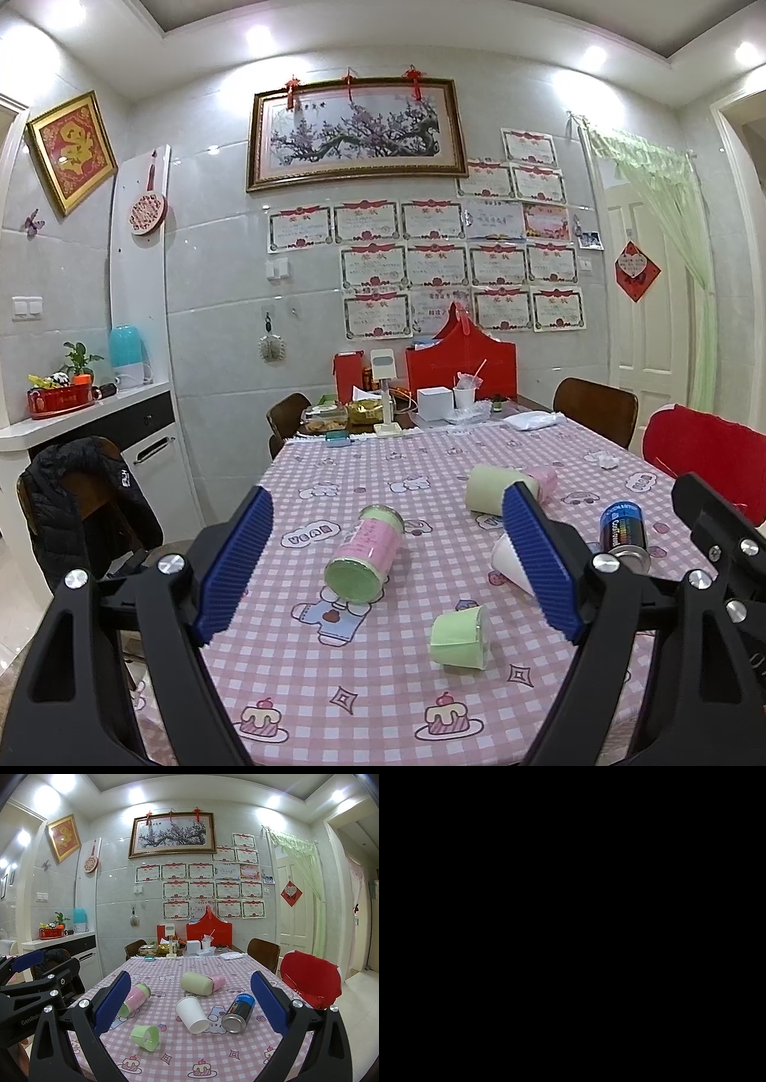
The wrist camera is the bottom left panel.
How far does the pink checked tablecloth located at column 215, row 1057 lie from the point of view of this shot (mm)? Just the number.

223

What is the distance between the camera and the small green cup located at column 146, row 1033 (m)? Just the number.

0.243

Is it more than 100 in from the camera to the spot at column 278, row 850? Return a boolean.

false

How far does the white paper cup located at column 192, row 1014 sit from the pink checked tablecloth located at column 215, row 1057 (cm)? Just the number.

12.4

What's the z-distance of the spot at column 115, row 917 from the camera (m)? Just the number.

1.531

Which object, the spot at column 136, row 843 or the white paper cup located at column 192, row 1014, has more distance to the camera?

spot at column 136, row 843

